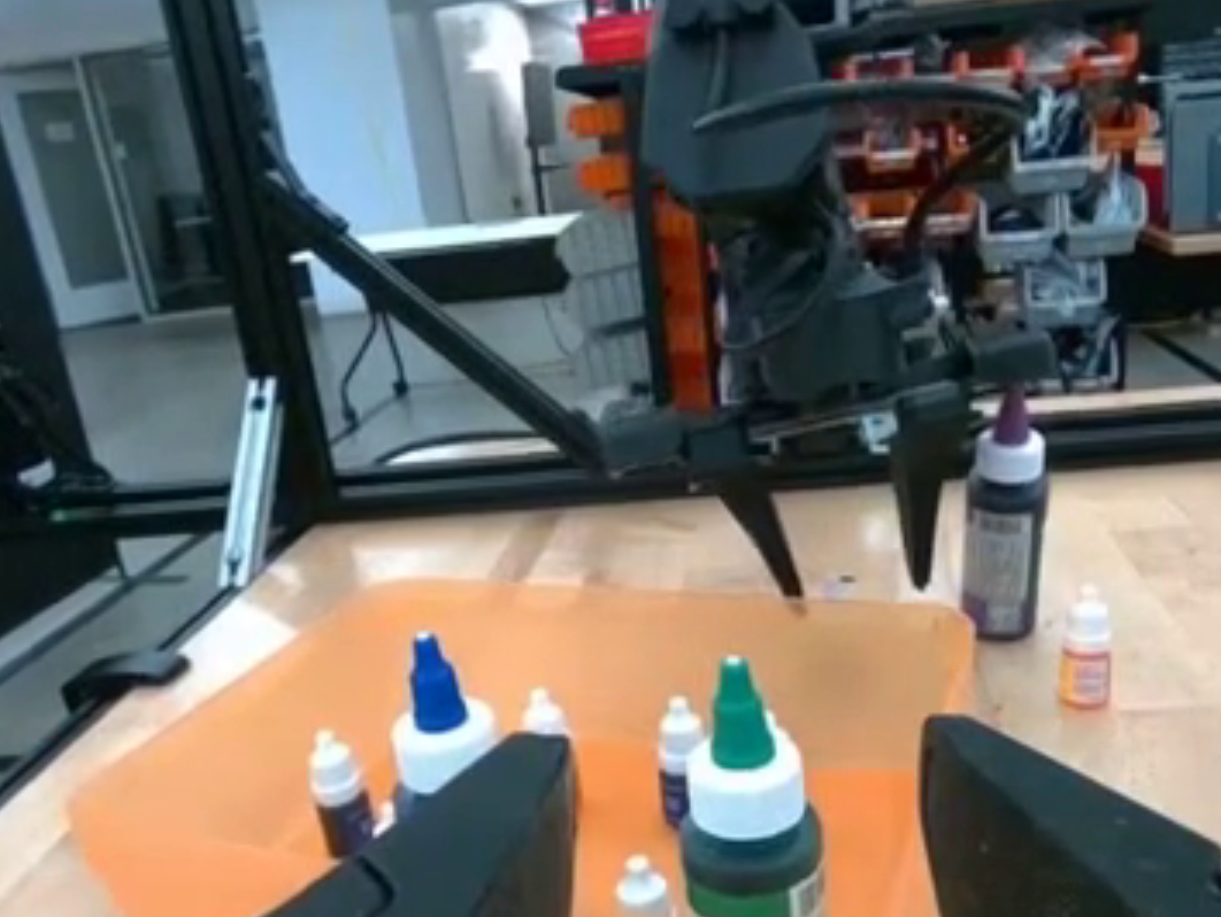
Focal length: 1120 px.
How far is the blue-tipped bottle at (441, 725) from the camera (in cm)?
30.2
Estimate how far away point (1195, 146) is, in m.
1.837
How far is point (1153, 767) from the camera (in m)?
0.409
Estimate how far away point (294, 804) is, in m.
0.395
